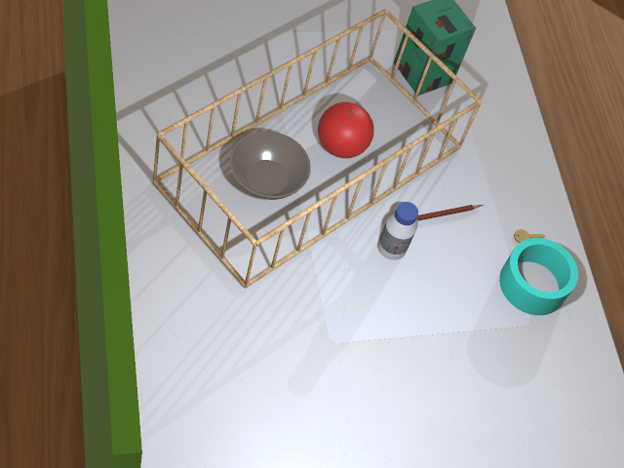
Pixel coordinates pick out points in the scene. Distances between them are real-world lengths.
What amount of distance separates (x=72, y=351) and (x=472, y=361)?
36.62 inches

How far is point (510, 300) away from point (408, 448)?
0.902ft

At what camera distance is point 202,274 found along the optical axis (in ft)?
4.981

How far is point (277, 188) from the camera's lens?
63.30 inches

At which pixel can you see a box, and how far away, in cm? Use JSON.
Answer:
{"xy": [440, 38], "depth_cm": 164.4}

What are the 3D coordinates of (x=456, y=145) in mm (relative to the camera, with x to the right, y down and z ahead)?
(218, -133, 1700)

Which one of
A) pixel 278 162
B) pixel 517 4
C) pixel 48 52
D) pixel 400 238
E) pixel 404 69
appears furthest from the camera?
pixel 517 4

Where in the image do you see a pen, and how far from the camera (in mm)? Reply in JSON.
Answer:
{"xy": [448, 212], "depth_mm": 1631}

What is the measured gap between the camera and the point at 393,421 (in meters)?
1.450

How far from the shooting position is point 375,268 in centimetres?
156.8

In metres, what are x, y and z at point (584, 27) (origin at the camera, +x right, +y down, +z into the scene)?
(0.690, -0.522, 2.857)

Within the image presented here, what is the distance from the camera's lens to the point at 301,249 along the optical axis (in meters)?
1.556

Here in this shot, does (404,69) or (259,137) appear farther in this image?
(404,69)

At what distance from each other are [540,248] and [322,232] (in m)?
0.308

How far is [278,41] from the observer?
1.762m

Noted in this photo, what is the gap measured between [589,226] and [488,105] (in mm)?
853

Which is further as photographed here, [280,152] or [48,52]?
[48,52]

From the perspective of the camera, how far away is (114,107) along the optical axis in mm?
934

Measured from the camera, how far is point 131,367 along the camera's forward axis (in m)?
0.813
